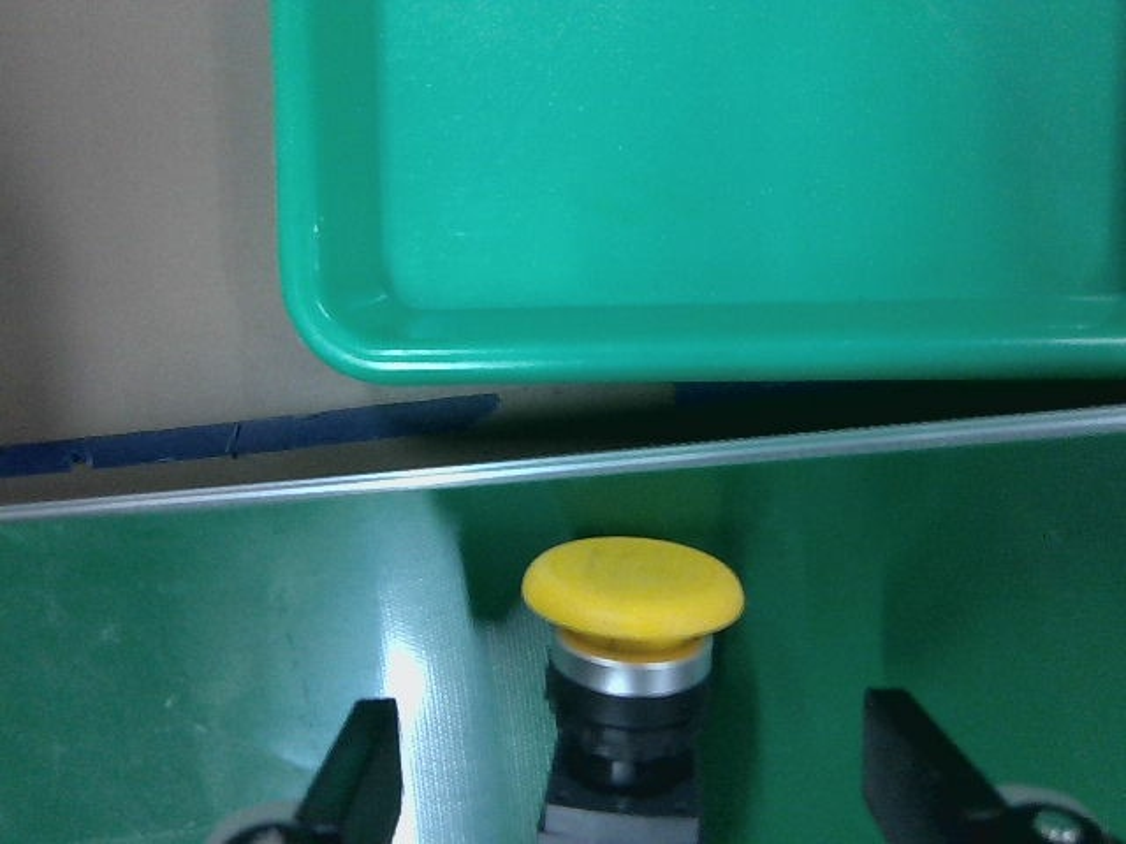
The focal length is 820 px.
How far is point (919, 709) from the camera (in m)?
0.14
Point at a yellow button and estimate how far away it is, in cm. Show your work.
Pixel: (627, 593)
Edges: (523, 595), (743, 595)
Apparent size = 743 - 523 = 220 px
Real size ≈ 4.3 cm
Depth = focal length · real size / apparent size = 820 · 4.3 / 220 = 16.0 cm
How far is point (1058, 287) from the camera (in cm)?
21.6
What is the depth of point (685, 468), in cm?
16.6
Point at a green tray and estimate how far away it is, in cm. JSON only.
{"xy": [616, 189], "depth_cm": 22.7}
